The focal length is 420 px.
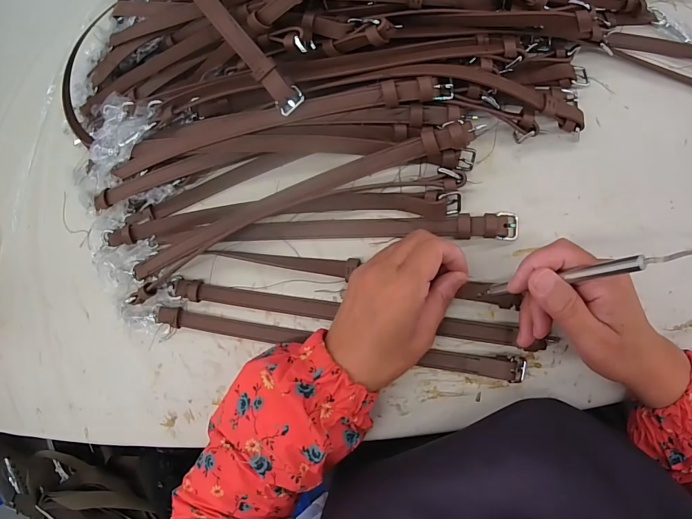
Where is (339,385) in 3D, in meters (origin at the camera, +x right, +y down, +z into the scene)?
(-0.005, 0.084, 0.275)

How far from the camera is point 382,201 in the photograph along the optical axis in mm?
330

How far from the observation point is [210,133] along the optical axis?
0.342 m

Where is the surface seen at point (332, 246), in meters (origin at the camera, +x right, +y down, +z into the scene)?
(-0.011, -0.010, 0.352)

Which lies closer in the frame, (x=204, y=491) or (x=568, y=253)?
(x=568, y=253)

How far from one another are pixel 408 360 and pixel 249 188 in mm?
208

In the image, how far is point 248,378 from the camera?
307 millimetres

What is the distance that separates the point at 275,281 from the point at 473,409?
0.199 metres

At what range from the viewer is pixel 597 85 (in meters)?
0.297

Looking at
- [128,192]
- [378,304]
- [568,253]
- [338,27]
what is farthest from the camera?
[128,192]

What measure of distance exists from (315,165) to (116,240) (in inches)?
8.39

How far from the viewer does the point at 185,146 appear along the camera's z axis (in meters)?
0.349

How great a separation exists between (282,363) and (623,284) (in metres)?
0.233

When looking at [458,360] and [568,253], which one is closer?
[568,253]

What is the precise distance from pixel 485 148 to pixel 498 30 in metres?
0.101

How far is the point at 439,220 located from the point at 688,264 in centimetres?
22.3

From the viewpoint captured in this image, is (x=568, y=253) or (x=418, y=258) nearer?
(x=568, y=253)

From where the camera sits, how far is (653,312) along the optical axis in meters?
0.280

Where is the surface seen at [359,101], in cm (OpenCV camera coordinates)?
(0.7, -12.0, 30.4)

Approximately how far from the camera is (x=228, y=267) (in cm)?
38.3

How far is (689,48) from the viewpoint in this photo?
10.17 inches

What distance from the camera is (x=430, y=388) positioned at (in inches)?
12.80

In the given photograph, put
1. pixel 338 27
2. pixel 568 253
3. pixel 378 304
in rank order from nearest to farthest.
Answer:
pixel 568 253 → pixel 378 304 → pixel 338 27
